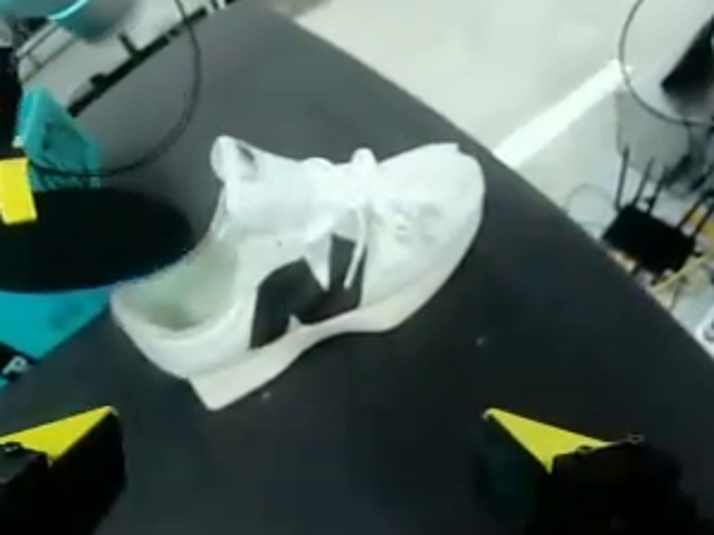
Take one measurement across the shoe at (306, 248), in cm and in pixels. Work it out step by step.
Physical size ≈ 23.2 cm
Edge pixels: (203, 403), (369, 155)
Size in the image = √((369 − 203)² + (403 − 155)²) = 298 px
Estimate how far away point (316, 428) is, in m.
0.341
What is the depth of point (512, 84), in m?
1.590
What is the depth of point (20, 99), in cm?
30.9
